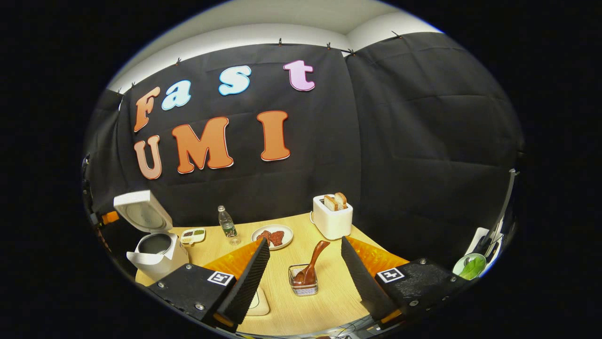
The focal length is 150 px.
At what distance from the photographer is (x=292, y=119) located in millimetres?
787

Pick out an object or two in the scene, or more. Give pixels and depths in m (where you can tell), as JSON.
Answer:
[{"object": "clear rice container", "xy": [259, 302]}, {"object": "green bowl", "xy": [468, 268]}, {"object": "small sauce dish", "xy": [193, 236], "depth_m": 0.600}, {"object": "wooden table", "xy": [328, 305]}, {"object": "rice cooker", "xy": [157, 256]}, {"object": "wire chopstick holder", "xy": [303, 289]}]

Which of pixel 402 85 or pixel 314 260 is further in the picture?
pixel 402 85

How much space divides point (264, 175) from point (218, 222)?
0.46 meters

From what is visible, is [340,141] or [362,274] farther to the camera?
[340,141]

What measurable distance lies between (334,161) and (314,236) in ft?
1.71

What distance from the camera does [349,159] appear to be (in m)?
0.93

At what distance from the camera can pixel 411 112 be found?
552 millimetres

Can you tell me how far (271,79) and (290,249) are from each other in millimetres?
996

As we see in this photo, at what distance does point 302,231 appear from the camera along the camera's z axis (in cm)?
67.1

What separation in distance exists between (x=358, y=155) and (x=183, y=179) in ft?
3.64

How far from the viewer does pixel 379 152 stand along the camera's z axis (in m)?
0.79

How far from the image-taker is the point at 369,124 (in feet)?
2.68

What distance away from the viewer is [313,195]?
919 mm

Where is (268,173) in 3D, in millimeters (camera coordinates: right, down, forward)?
(-185, -1, 815)

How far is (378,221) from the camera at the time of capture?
831 millimetres

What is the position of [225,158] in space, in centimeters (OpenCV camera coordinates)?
(-40.7, -9.3, 72.9)

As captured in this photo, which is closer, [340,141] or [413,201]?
[413,201]
